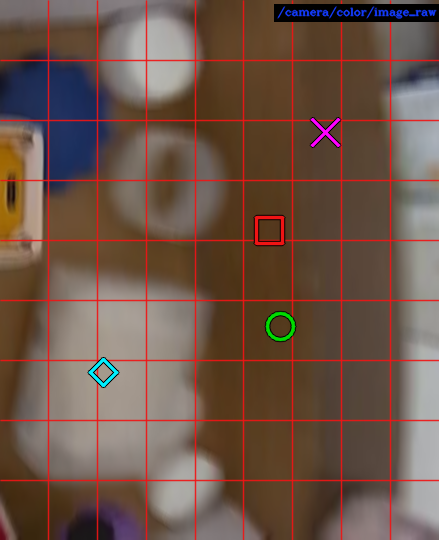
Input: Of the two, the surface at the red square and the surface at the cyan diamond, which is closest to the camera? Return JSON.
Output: {"result": "surface at the cyan diamond"}
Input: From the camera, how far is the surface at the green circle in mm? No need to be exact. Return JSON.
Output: {"result_mm": 272}
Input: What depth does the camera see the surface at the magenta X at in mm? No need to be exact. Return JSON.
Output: {"result_mm": 338}
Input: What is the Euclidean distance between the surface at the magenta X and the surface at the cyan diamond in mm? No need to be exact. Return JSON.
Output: {"result_mm": 199}
